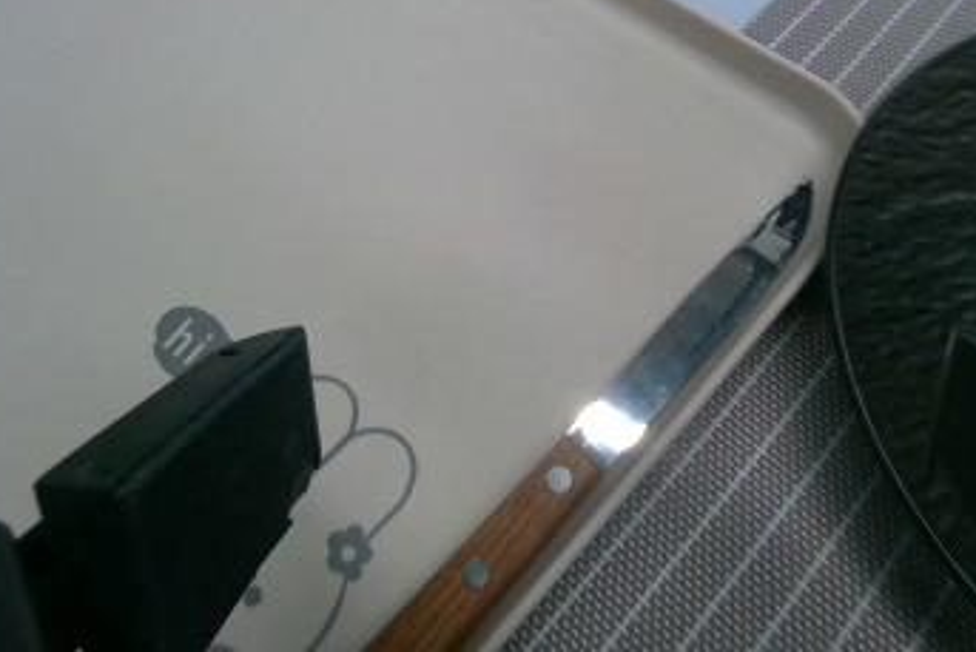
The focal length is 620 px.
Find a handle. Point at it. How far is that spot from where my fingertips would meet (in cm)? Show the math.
Where the fingertips would meet: at (611, 345), depth ≈ 11.2 cm
Handle: at (439, 616), depth ≈ 13.3 cm
Ahead = object depth − fingertip depth = 13.3 − 11.2 = 2.1 cm
Right of the fingertips ≈ -3.5 cm
Down from the fingertips ≈ 6.0 cm
Straight-line distance = √(ahead² + right² + down²) = √(2.1² + (-3.5)² + 6.0²) = 7.3 cm
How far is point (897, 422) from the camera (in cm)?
13.8
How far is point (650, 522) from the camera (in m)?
0.151
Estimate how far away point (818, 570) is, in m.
0.146
